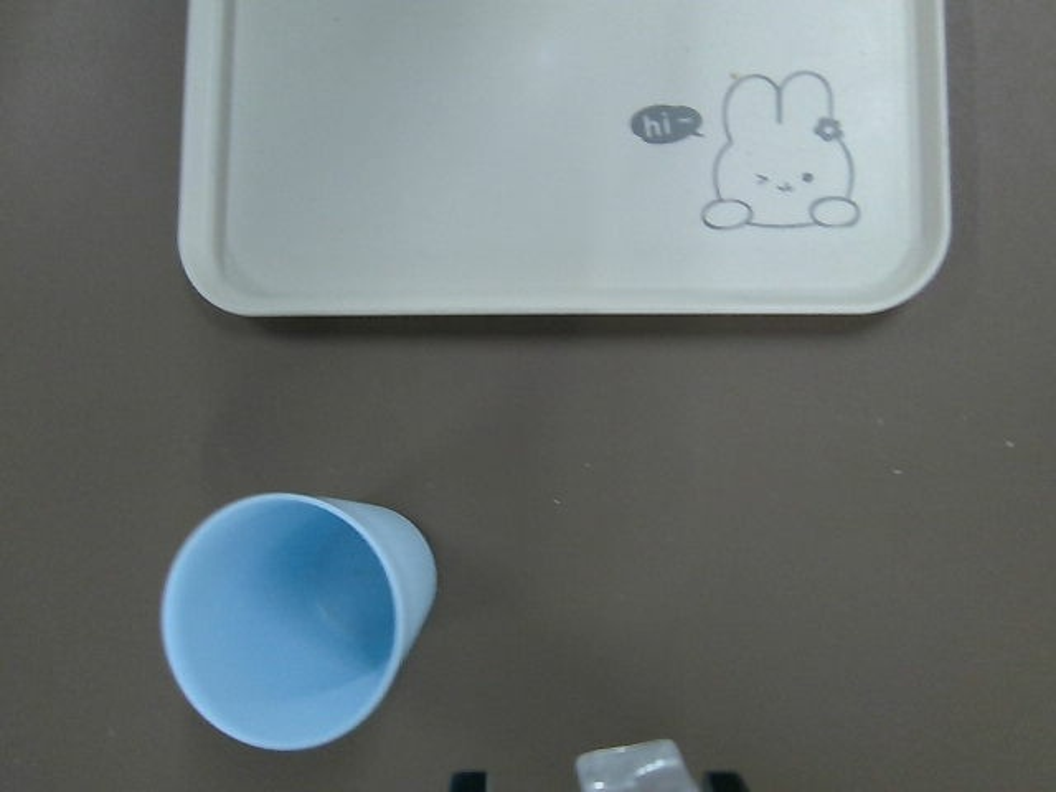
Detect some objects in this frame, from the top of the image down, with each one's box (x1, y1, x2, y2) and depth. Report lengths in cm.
1. white tray: [180, 0, 950, 315], 32.6 cm
2. light blue cup: [162, 493, 436, 751], 29.3 cm

